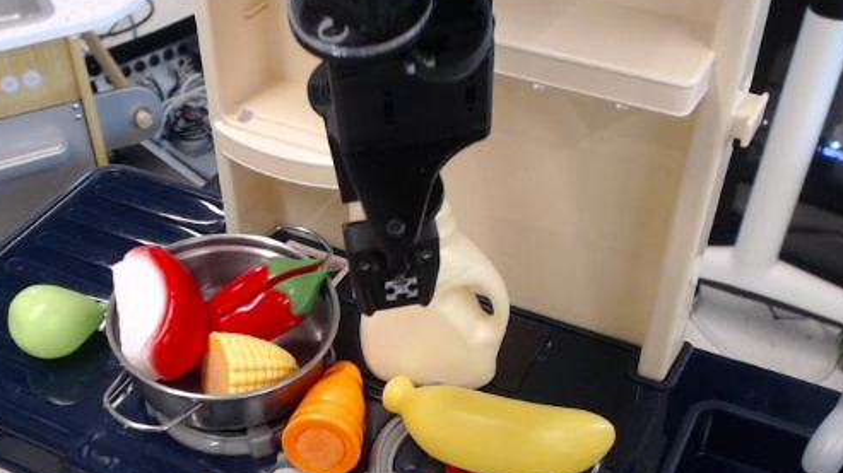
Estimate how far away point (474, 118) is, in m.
0.310
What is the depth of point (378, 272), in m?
0.321
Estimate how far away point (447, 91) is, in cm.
29.8
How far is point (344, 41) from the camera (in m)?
0.275
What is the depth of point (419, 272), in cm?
32.5
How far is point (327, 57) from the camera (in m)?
0.276
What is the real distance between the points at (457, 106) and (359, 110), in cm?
2.9
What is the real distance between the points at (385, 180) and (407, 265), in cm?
2.6
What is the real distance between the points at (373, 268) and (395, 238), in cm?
2.2
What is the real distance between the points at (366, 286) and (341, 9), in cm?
8.7
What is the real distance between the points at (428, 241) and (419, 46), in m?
0.059
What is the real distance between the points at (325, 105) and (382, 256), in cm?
7.1
